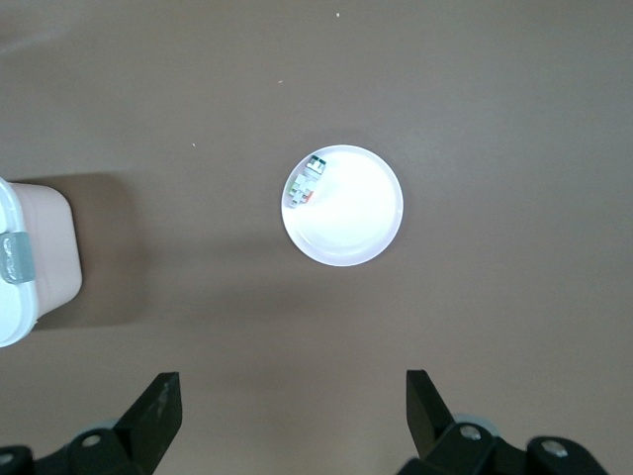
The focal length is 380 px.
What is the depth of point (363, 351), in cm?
62.6
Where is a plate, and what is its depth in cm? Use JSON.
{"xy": [348, 223], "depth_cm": 60.1}
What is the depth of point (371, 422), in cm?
64.0
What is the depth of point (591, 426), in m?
0.614
